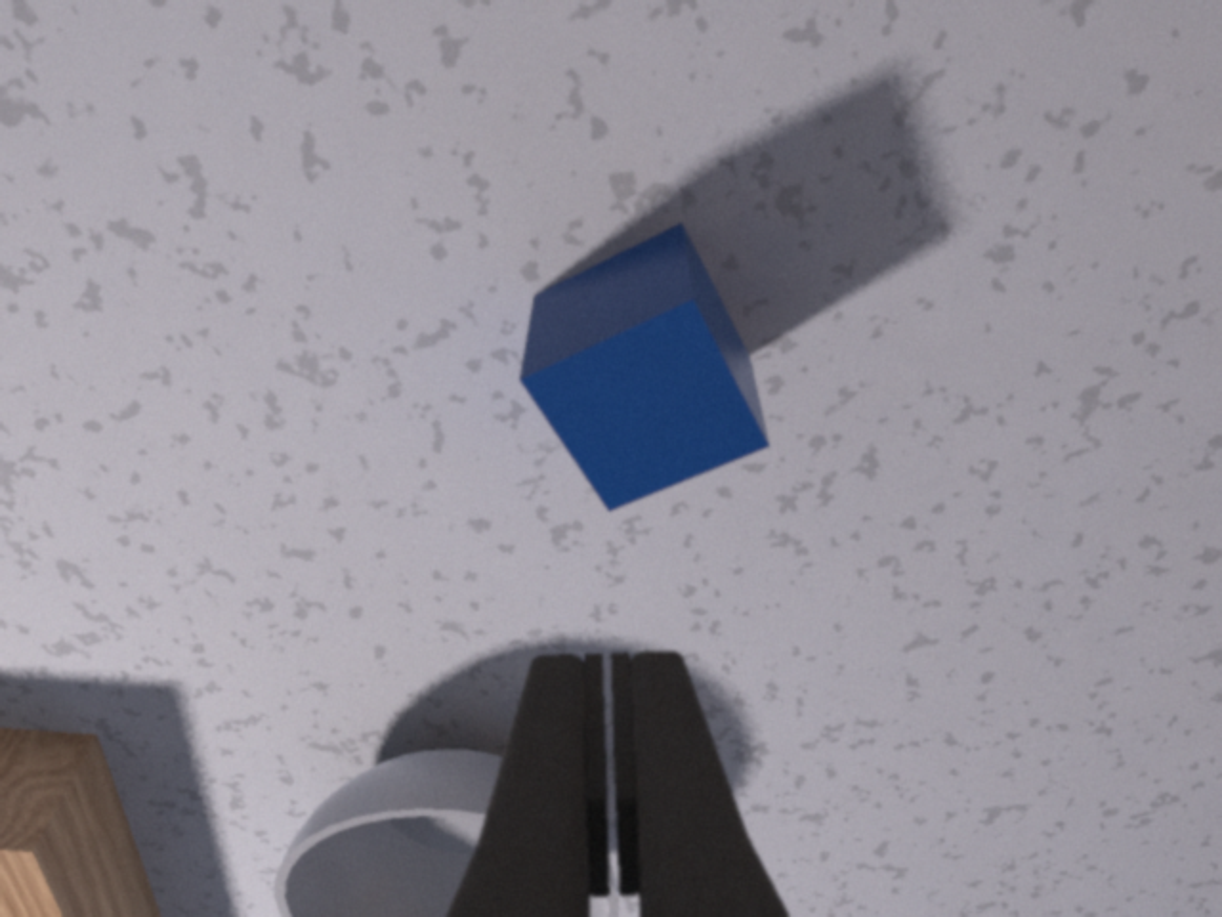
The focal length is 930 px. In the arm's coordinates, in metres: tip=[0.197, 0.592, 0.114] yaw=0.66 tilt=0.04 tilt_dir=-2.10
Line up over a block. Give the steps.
Block: at (642, 371)
Where the gripper would land: (613, 364)
Gap right in the picture: about 0.005 m
Gap up in the picture: about -0.001 m
Picture right, in the arm's axes = (cos(yaw), sin(yaw)) = (cos(0.66), sin(0.66)) = (0.790, 0.613)
Picture up, in the arm's axes = (-sin(yaw), cos(yaw)) = (-0.613, 0.790)
Move = gap right * picture right + gap up * picture up = 0.005 * (0.790, 0.613) + (-0.001) * (-0.613, 0.790) = (0.005, 0.002) m
Target = tip + move = (0.197, 0.592) + (0.005, 0.002) = (0.202, 0.594) m
Length of the move = sqrt(0.005^2 + 0.002^2) = 0.005 m
Lined up before moving (within 0.02 m)? 0.005 < 0.02, so yes
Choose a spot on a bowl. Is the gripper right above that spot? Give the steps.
Bowl: at (396, 849)
Where the gripper would land: (613, 364)
Gap right in the picture: about -0.075 m
Gap up in the picture: about -0.198 m
Picture right, in the arm's axes = (cos(yaw), sin(yaw)) = (cos(0.66), sin(0.66)) = (0.790, 0.613)
Picture up, in the arm's axes = (-sin(yaw), cos(yaw)) = (-0.613, 0.790)
Move = gap right * picture right + gap up * picture up = -0.075 * (0.790, 0.613) + (-0.198) * (-0.613, 0.790) = (0.062, -0.202) m
Target = tip + move = (0.197, 0.592) + (0.062, -0.202) = (0.259, 0.390) m
Length of the move = sqrt(0.062^2 + (-0.202)^2) = 0.211 m
Lined up (within 0.02 m)? 0.211 >= 0.02, so no
